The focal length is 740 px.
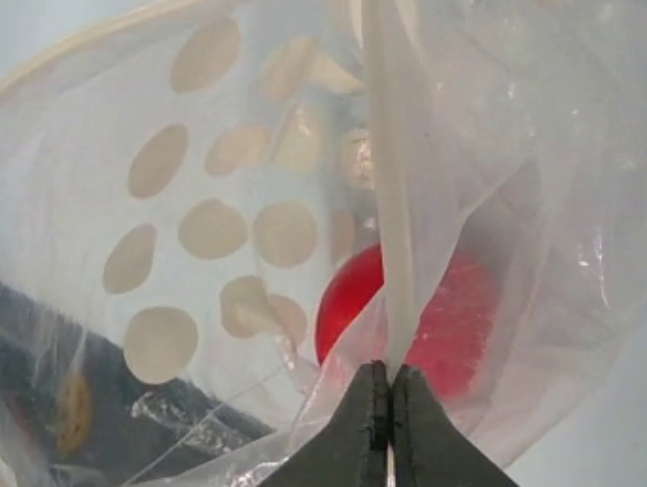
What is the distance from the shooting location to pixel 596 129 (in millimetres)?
297

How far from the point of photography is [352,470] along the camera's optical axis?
0.090 meters

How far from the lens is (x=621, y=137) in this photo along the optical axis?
0.952 ft

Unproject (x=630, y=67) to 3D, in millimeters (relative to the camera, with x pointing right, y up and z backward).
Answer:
(119, 69, -278)

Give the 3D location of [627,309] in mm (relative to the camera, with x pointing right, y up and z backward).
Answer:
(132, -28, -307)

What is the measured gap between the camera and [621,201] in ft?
0.978

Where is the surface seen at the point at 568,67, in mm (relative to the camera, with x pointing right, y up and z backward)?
(100, 73, -296)

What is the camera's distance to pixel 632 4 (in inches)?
10.68

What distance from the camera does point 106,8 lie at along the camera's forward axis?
420mm

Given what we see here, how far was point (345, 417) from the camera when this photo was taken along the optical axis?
112 mm

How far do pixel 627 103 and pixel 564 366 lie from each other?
4.95 inches

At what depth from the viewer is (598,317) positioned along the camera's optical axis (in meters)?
0.318

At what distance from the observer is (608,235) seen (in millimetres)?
307
